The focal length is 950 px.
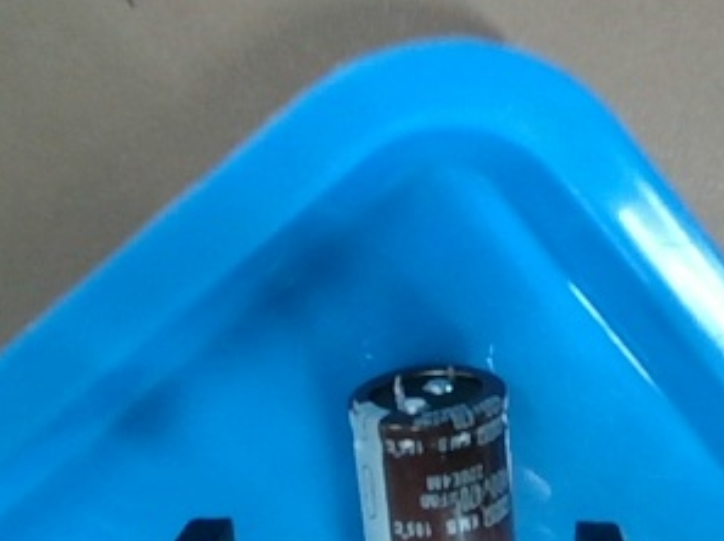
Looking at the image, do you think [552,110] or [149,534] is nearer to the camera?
[552,110]

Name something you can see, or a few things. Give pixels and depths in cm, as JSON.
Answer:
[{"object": "tray", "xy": [722, 305], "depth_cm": 15.7}, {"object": "upright capacitor", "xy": [442, 500], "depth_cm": 16.9}]

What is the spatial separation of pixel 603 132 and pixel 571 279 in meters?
0.044

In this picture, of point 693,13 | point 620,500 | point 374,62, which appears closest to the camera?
point 374,62

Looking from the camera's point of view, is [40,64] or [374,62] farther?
[40,64]

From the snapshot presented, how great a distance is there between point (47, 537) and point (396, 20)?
0.130 meters

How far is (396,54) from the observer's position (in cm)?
15.1

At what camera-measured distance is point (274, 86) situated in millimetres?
185

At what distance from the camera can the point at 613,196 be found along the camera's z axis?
154 millimetres

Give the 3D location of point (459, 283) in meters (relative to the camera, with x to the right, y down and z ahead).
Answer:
(0.020, 0.003, 0.190)

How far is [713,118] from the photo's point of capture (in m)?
0.182

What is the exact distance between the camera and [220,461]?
202 mm

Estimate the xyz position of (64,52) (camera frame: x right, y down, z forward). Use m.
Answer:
(-0.056, -0.042, 0.186)

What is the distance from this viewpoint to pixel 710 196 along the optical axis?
0.186 meters

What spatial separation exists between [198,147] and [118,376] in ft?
0.154

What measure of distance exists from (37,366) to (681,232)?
0.364 feet

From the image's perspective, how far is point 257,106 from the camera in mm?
186

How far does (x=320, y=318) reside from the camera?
19.3cm
